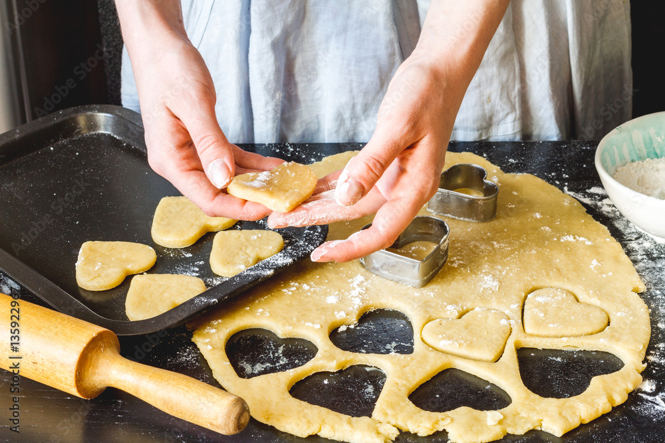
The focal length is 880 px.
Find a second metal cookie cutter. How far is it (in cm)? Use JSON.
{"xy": [407, 264], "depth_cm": 57.4}
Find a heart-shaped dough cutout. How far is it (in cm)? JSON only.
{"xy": [276, 186], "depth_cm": 57.3}
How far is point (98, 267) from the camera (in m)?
0.59
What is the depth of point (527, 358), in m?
0.54
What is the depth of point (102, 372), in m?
0.49
